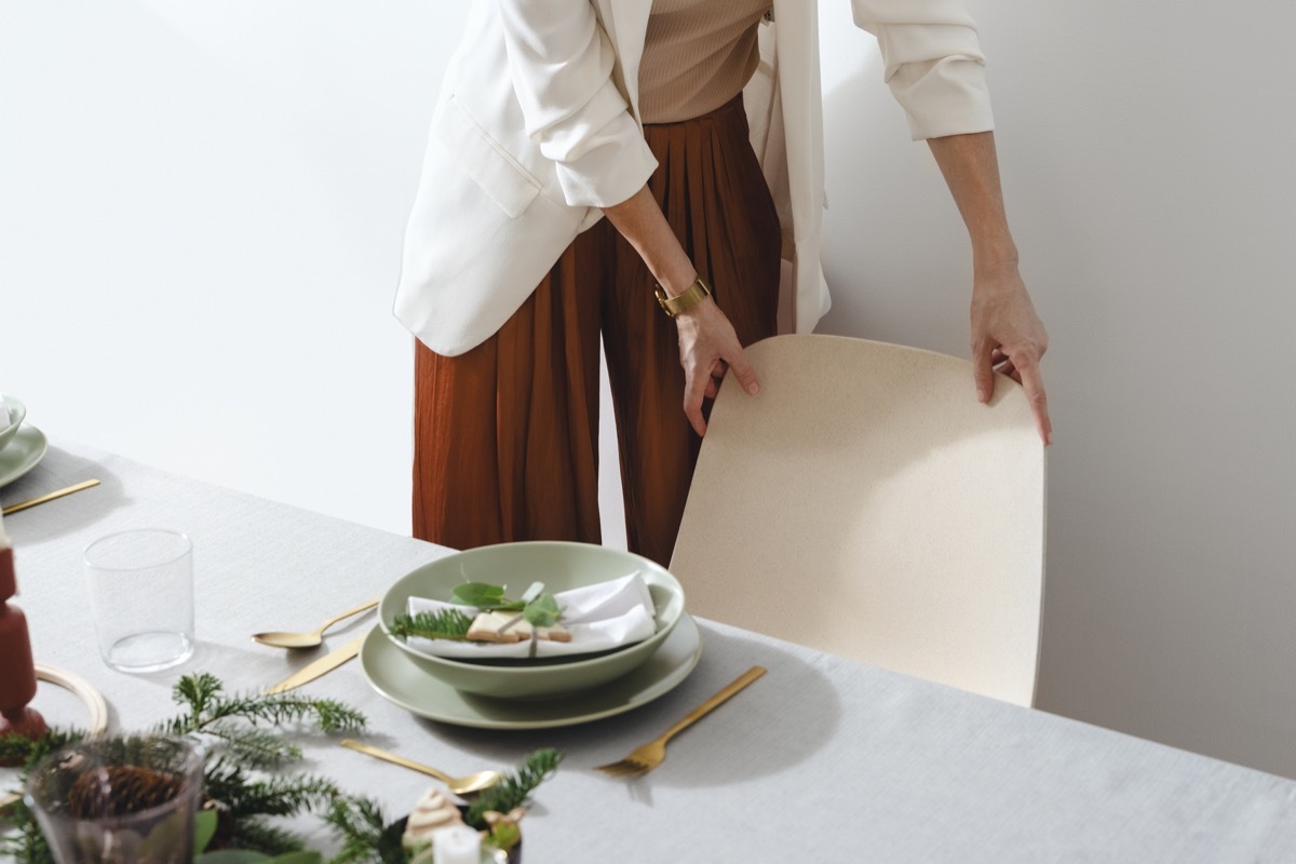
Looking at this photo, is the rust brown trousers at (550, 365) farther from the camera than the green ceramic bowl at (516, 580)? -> Yes.
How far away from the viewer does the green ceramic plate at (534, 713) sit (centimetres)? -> 158.9 centimetres.
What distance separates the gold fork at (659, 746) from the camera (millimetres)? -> 1548 millimetres.
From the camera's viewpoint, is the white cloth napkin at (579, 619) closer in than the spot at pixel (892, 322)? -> Yes.
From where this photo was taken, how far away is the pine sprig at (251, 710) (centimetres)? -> 156.5 centimetres.
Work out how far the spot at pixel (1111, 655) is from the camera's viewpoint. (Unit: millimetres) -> 2523 millimetres.
